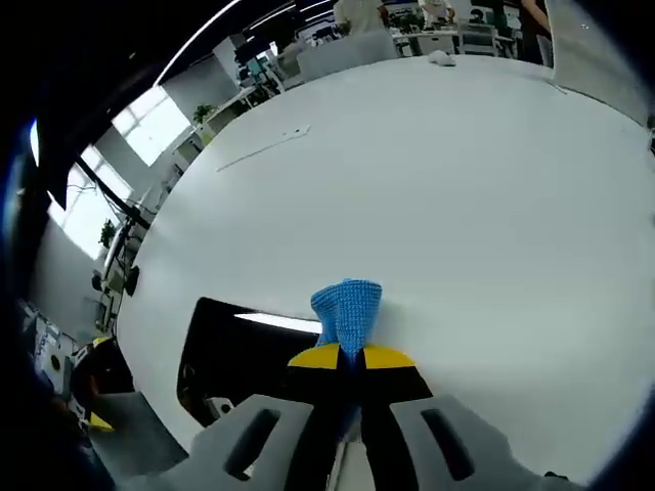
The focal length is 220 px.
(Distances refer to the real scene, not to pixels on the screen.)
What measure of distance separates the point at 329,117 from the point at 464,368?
0.47 metres

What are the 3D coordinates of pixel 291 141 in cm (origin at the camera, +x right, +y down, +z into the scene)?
(-10.0, -21.8, 39.2)

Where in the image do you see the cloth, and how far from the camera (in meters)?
(347,310), 0.102 meters

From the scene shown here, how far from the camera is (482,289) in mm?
135

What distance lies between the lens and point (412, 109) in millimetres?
307

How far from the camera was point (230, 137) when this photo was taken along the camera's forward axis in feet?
2.23

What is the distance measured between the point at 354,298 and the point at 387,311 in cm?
6.5

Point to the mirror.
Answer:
(246, 358)

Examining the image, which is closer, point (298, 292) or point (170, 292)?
point (298, 292)

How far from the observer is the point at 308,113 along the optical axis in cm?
46.6

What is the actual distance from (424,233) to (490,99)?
0.36 m

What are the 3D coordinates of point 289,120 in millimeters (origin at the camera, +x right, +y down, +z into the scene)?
(-136, -343, 490)

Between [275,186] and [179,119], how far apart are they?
5.24 metres

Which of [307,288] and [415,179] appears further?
[415,179]

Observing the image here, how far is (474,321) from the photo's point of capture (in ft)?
0.41

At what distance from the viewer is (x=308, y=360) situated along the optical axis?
0.275 feet

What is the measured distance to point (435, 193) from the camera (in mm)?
197

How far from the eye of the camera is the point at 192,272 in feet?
0.94

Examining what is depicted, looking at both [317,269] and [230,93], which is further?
[230,93]
